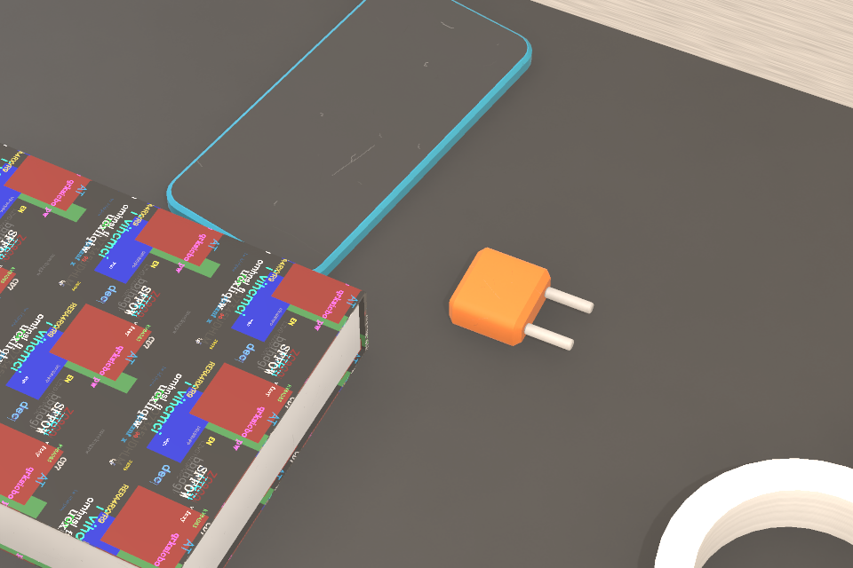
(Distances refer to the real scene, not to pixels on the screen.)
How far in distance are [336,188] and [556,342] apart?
112mm

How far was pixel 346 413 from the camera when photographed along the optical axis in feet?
2.690

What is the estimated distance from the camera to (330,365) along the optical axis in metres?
0.811

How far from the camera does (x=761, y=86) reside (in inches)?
36.22

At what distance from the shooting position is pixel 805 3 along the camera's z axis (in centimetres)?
116.4

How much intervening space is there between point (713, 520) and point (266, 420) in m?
0.157

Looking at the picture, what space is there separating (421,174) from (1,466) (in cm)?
21.6

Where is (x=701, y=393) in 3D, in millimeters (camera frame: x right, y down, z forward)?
(101, 40, 825)

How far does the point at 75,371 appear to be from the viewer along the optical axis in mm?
788

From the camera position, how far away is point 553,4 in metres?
1.250

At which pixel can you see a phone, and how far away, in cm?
[351,129], 89.5 cm

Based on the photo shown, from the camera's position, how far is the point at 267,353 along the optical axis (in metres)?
0.793

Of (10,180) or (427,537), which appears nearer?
(427,537)

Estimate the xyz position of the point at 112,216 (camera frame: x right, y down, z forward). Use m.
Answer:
(-0.117, -0.025, 0.832)

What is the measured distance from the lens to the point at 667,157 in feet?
2.941

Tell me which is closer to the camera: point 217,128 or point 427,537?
point 427,537

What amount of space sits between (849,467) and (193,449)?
0.773ft

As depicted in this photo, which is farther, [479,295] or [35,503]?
[479,295]
